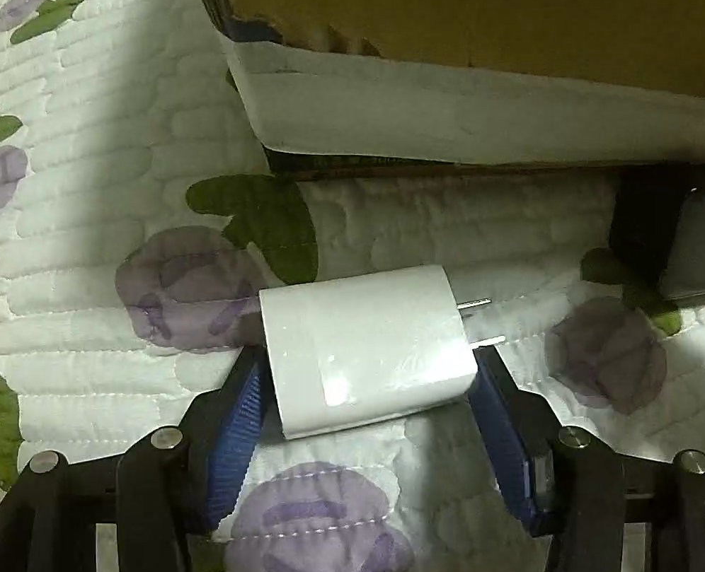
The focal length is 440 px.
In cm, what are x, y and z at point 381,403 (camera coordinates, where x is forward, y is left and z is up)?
(10.1, -0.7, -2.8)

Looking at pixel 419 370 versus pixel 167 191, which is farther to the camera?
pixel 167 191

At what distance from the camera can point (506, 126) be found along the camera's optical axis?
0.10 m

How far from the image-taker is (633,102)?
86mm

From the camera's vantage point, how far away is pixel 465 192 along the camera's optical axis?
13.9cm

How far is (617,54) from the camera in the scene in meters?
0.07

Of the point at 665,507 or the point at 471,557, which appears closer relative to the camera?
the point at 665,507

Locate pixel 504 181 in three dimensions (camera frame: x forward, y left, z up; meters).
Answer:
(0.140, -0.052, 0.035)

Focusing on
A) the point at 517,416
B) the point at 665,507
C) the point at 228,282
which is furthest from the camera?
the point at 228,282

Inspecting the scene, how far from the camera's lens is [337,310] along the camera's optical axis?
108mm

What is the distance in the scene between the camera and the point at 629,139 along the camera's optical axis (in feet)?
0.34

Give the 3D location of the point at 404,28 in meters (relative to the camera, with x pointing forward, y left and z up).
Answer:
(0.067, -0.009, 0.045)

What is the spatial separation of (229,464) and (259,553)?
35mm

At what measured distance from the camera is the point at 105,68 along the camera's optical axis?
14.6cm

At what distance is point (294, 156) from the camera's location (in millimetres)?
121

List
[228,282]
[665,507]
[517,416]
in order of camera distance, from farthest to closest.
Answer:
[228,282] → [517,416] → [665,507]

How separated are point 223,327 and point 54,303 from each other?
0.06m

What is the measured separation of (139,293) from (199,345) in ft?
0.09

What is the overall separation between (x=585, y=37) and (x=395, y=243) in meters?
0.08

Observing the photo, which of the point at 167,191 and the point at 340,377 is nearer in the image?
the point at 340,377

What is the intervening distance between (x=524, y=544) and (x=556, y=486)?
0.155 feet

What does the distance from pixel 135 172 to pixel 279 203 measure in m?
0.05

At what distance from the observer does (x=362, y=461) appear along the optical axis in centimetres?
11.0
